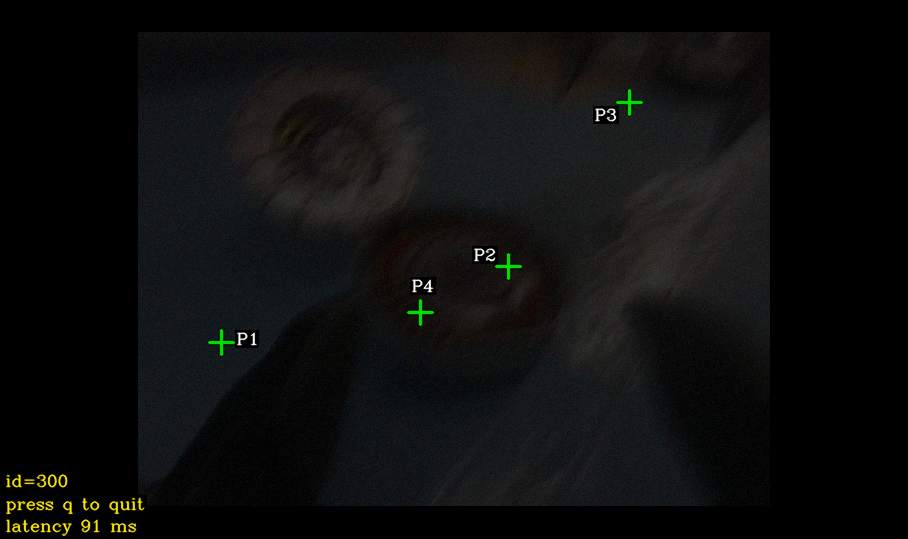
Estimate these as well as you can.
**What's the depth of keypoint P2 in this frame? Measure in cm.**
18.5 cm

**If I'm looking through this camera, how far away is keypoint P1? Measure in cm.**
17.4 cm

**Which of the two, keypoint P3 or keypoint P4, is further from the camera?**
Keypoint P3

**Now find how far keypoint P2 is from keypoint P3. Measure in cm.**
57.9 cm

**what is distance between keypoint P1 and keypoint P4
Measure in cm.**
9.5 cm

